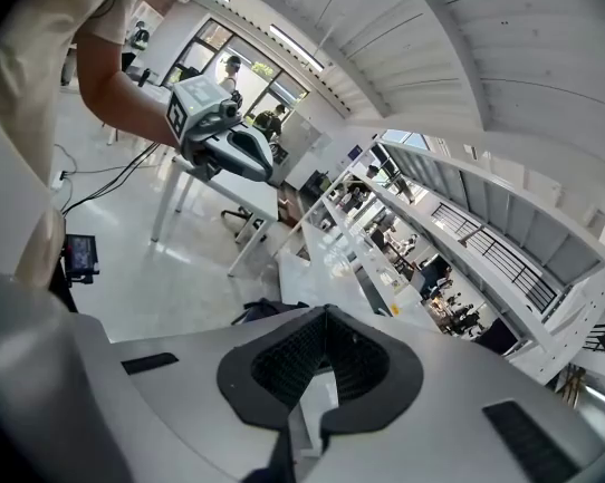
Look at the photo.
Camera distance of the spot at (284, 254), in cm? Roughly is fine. 210 cm
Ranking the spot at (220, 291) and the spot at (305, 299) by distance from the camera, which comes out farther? The spot at (305, 299)
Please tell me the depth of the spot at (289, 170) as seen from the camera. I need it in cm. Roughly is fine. 427 cm
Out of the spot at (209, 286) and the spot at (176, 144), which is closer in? The spot at (176, 144)
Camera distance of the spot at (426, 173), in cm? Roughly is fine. 119 cm
